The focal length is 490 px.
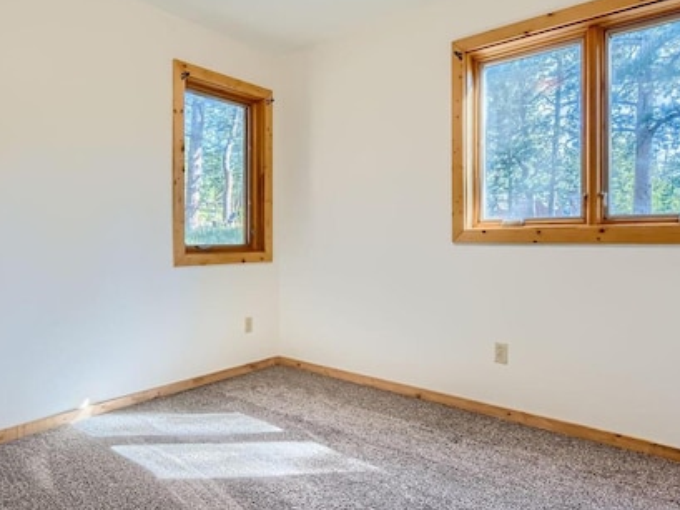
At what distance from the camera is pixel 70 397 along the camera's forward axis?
263 cm

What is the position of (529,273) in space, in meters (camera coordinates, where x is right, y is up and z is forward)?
(1.02, -0.10, 2.74)

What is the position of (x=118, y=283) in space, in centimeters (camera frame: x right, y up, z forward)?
(-131, -17, 285)

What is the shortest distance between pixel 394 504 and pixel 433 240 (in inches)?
64.8

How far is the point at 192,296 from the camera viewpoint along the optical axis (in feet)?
10.7

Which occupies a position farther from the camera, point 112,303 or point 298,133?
point 298,133

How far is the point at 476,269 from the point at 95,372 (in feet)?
7.47

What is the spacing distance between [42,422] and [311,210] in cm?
218

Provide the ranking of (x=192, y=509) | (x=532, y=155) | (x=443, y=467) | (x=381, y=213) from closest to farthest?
1. (x=192, y=509)
2. (x=443, y=467)
3. (x=532, y=155)
4. (x=381, y=213)

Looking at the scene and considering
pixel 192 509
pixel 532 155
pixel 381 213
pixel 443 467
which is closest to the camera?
pixel 192 509

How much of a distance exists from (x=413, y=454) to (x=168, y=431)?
126cm

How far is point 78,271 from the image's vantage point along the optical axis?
105 inches

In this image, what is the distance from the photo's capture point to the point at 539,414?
2.71 m

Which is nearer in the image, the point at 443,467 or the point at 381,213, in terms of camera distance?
the point at 443,467

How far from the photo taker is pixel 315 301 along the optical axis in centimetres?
370

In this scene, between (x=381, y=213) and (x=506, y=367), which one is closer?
(x=506, y=367)

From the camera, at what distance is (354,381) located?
3470 mm

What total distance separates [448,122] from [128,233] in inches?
80.0

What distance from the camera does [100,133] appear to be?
2741 mm

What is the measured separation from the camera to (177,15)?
3.13m

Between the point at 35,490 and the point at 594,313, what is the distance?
263 cm

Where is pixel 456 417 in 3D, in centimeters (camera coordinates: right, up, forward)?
(65, -92, 282)

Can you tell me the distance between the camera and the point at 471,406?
9.64 feet
